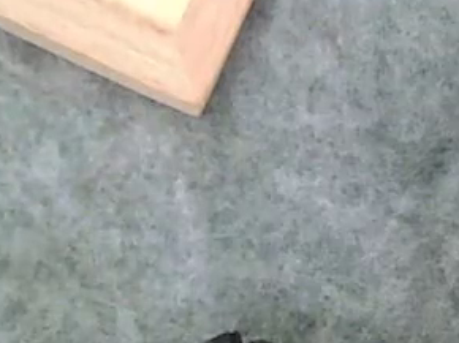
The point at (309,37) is 0.0 centimeters above the tabletop.
